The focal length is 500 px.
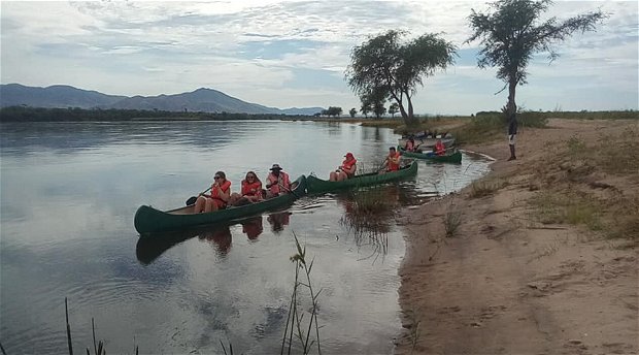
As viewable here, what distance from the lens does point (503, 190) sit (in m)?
12.9

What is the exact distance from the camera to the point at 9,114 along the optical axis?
78125mm

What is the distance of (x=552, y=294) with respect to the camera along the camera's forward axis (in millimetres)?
5766

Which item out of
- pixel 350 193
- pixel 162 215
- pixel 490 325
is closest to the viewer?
pixel 490 325

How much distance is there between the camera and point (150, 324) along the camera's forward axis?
6.64 m

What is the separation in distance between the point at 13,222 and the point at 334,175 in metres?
9.49

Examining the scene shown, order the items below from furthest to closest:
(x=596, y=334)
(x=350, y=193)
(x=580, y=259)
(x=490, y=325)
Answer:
(x=350, y=193) → (x=580, y=259) → (x=490, y=325) → (x=596, y=334)

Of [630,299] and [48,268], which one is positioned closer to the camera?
[630,299]

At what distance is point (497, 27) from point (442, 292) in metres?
29.1

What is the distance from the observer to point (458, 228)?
9.88 m

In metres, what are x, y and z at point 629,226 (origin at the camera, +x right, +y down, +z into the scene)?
(4.37, 0.69, 6.99)

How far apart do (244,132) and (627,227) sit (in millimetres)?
56829

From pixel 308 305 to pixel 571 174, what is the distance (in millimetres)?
7941

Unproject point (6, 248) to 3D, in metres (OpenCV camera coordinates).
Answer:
(-6.72, 1.52, 10.65)

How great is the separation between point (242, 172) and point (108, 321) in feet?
52.3

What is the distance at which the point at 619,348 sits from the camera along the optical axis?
4.20 m

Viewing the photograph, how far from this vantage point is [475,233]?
30.7 ft

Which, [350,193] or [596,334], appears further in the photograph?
[350,193]

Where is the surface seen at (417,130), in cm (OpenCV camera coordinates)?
(908, -432, 4569)

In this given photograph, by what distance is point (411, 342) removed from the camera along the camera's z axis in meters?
5.58

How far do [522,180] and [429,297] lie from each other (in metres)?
8.26

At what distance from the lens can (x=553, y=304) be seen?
18.0 feet

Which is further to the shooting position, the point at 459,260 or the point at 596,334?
the point at 459,260
